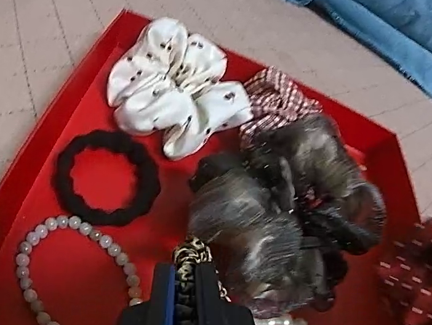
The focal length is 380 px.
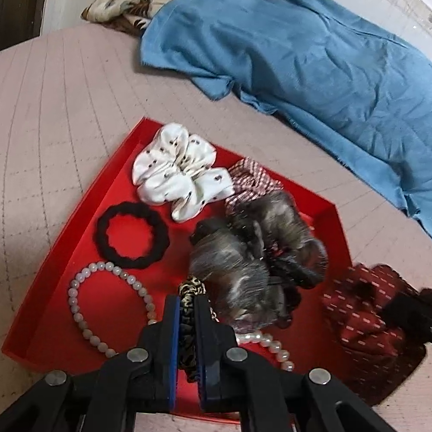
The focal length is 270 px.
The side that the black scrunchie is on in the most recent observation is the left.
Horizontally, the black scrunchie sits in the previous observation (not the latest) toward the left.
